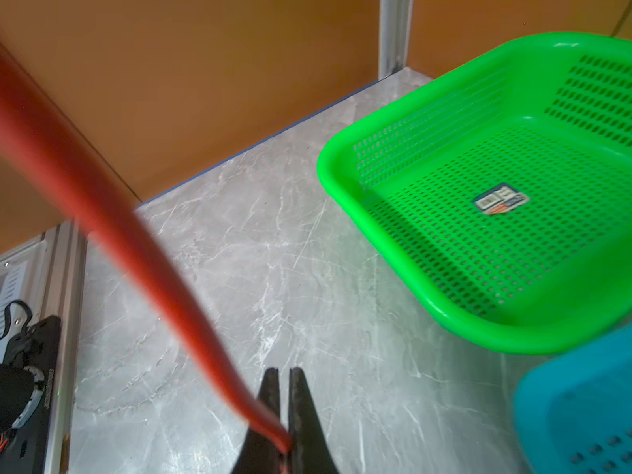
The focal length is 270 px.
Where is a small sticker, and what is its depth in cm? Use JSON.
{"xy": [497, 201], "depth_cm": 32.8}
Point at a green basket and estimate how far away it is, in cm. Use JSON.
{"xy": [552, 119], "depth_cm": 37.0}
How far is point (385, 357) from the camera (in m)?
0.263
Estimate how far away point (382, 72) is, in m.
0.618
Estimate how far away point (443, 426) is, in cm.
22.3
